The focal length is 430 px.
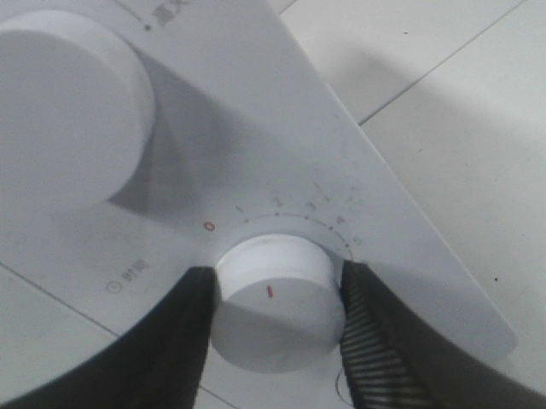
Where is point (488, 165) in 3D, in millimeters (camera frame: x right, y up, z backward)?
(129, 13, -258)

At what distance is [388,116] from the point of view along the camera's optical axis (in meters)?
0.37

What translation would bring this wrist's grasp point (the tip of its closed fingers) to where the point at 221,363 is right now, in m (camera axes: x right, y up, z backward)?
(-0.017, -0.026, -0.020)

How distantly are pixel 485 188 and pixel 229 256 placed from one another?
0.19 metres

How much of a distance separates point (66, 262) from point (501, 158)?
239mm

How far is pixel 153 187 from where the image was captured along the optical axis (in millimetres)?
107

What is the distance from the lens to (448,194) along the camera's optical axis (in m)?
0.26

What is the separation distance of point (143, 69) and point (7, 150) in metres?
0.03

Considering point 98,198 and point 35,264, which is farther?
point 35,264

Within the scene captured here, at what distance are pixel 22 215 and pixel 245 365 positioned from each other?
69 millimetres

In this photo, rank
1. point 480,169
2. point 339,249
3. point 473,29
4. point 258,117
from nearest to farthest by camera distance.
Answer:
point 258,117
point 339,249
point 480,169
point 473,29

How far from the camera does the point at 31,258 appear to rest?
113 millimetres

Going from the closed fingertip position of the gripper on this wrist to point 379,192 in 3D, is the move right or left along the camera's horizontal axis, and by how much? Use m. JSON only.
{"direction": "right", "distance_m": 0.029}

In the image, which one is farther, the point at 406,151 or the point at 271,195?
the point at 406,151

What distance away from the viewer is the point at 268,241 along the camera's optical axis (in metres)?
0.12

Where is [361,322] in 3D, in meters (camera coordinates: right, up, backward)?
(0.020, -0.031, -0.098)

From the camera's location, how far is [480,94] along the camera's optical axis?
310 millimetres

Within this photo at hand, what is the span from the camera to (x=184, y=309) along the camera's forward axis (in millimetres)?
92

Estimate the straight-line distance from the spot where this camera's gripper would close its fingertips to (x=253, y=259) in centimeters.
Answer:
1.7

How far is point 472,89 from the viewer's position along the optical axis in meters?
0.32

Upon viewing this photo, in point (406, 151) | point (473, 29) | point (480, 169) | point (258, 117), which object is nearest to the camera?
point (258, 117)

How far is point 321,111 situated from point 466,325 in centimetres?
9.7

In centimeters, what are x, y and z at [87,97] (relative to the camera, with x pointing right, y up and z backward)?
(-3.4, 1.7, -7.9)

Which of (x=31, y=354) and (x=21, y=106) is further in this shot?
(x=31, y=354)

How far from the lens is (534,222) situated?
0.21 m

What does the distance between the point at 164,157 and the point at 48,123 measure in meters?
0.03

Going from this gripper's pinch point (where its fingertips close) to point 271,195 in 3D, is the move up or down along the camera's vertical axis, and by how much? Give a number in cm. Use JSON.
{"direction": "up", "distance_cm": 2.9}
